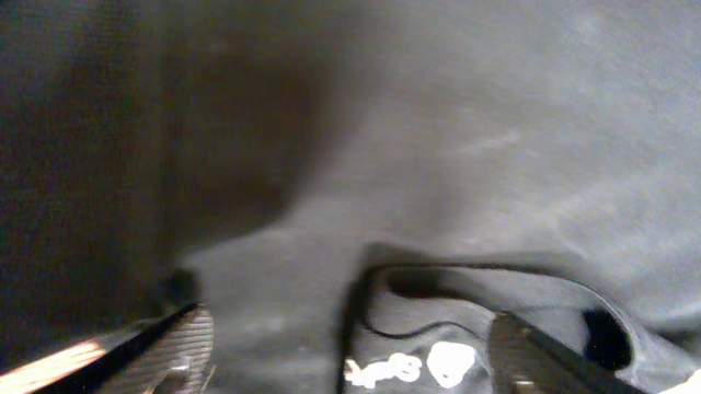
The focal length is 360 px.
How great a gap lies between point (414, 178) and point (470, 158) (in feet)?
0.06

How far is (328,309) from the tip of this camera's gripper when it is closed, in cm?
2.9

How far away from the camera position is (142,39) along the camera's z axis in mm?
78

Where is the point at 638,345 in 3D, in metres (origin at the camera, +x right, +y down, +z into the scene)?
(0.113, 0.058, 0.139)

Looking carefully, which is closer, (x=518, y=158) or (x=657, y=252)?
(x=518, y=158)

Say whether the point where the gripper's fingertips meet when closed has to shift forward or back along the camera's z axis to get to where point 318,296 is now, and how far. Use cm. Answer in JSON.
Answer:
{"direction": "forward", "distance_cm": 2.4}

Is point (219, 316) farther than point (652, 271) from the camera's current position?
No

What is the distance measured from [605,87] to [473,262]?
0.07 m

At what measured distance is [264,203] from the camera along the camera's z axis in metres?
0.10

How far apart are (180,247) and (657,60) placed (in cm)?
15.3

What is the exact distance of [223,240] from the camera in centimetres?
10.3

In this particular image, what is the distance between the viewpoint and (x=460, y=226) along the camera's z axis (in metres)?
0.12

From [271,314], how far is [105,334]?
49 mm

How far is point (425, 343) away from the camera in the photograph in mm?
130

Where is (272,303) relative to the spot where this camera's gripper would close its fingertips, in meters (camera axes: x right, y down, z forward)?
(-0.025, 0.001, 0.022)

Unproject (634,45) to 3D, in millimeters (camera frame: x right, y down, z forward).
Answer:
(83, -45, 104)

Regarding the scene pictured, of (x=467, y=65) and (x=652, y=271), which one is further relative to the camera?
(x=652, y=271)

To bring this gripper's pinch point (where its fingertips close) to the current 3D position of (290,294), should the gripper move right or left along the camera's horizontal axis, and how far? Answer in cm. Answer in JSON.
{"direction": "left", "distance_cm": 1.9}

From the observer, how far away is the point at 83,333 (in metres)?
0.10

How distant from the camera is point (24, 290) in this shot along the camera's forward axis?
9.6 cm

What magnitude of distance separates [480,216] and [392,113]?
48mm

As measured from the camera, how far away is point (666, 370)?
6.06 inches

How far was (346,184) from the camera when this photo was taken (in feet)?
0.34

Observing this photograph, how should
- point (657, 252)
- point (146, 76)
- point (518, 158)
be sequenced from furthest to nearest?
point (657, 252) → point (518, 158) → point (146, 76)

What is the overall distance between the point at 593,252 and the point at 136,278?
16.1cm

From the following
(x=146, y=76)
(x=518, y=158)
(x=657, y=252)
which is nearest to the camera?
(x=146, y=76)

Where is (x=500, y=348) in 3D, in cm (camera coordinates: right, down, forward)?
(3.7, 3.7, 8.8)
